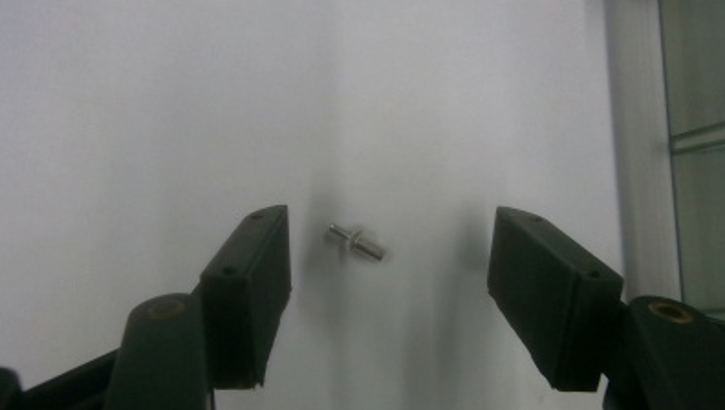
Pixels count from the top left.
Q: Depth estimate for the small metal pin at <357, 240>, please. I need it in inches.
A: 4.5 inches.
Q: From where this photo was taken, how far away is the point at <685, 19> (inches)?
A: 4.5 inches.
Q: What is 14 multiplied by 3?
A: 14 multiplied by 3 is 42.
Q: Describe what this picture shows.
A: Two dark gripper fingers are open above a white surface with a small metal pin lying between them, and a pale frame edge runs along the right side.
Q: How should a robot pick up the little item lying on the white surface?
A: Line the fingers up with its sides, close them gently around its middle and lift slowly so it doesn't slip.
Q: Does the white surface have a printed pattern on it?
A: No, it looks plain, with only soft shadows and faint reflections on it.
